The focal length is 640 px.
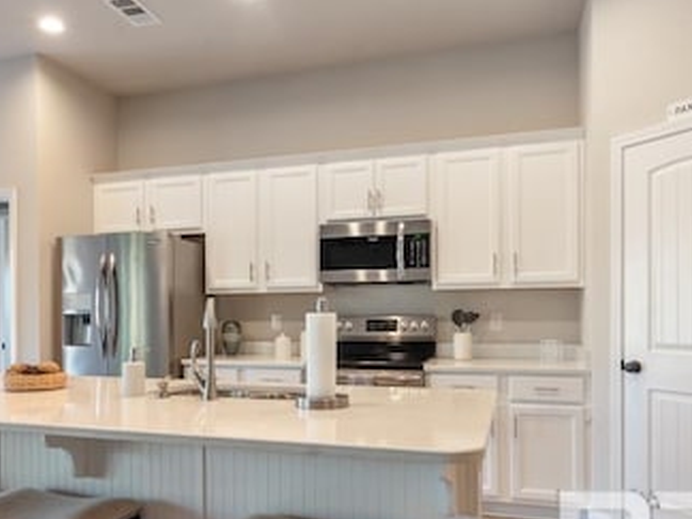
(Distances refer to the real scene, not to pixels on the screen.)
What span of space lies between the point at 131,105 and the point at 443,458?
4.62 metres

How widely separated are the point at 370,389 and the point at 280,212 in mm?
2174

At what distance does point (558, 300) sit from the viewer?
13.6ft

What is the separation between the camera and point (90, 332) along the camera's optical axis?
13.6ft

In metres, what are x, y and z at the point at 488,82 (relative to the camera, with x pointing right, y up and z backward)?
(0.92, 1.16, -4.45)

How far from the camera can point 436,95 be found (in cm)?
455

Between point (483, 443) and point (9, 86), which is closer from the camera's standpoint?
point (483, 443)

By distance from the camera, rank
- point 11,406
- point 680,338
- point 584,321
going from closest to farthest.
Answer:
point 11,406, point 680,338, point 584,321

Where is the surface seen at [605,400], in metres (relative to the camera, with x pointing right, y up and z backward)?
(1.34, -0.74, -3.40)

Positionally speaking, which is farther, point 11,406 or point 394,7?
point 394,7

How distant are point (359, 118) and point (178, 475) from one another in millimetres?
3309

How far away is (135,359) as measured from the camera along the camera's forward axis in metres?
2.29

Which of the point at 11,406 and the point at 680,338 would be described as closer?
the point at 11,406

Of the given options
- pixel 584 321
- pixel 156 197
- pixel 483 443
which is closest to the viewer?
pixel 483 443

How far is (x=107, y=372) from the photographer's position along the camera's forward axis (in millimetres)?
4074

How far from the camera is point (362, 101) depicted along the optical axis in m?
4.70

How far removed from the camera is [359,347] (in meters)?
4.17

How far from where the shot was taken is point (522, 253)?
12.8 feet

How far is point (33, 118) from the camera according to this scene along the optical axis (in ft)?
14.0

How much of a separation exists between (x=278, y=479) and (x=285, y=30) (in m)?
3.13

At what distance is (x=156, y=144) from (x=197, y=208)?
0.93 metres

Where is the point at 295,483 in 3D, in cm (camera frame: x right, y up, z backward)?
(-15, -64, -177)

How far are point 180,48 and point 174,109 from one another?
0.84 m
